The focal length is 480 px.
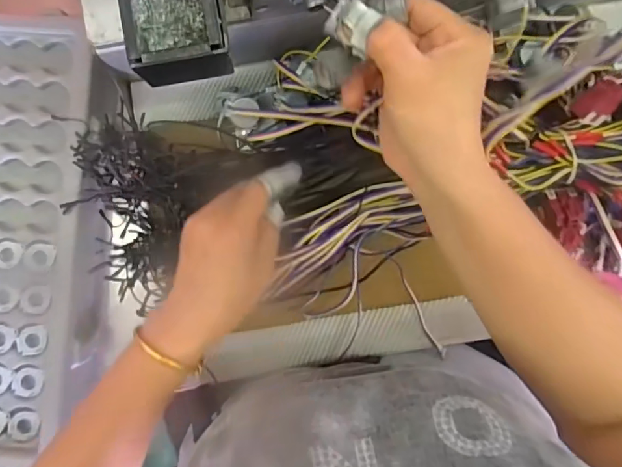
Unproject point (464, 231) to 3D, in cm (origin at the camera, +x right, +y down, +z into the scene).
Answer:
(8.3, -0.3, 29.1)

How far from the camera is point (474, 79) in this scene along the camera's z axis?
0.264 m

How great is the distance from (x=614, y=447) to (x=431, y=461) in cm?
16.7

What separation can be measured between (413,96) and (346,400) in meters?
0.161

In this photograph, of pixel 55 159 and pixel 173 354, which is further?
pixel 55 159

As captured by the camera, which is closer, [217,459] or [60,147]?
[217,459]

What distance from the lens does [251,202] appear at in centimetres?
32.2

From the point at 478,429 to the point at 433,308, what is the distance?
0.203 metres

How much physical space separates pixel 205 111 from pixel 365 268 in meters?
0.190

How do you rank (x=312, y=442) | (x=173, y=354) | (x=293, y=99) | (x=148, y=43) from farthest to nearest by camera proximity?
(x=293, y=99), (x=173, y=354), (x=148, y=43), (x=312, y=442)

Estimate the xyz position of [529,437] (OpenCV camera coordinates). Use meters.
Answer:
(0.095, 0.089, 0.253)

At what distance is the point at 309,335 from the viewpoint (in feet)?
1.431

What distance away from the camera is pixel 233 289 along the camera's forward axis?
0.322m

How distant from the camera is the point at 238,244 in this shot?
0.315 meters

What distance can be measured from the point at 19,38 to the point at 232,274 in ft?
0.976

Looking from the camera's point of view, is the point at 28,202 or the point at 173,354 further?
the point at 28,202

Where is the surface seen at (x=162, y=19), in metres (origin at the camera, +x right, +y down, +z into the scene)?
(-0.093, -0.135, 0.281)

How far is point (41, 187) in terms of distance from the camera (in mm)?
404

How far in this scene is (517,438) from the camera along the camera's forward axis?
0.819ft

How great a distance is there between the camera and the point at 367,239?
1.358ft

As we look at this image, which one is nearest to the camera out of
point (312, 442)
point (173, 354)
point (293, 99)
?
point (312, 442)

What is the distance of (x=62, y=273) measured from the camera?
1.308ft

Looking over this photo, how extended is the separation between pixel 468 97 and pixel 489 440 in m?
0.164
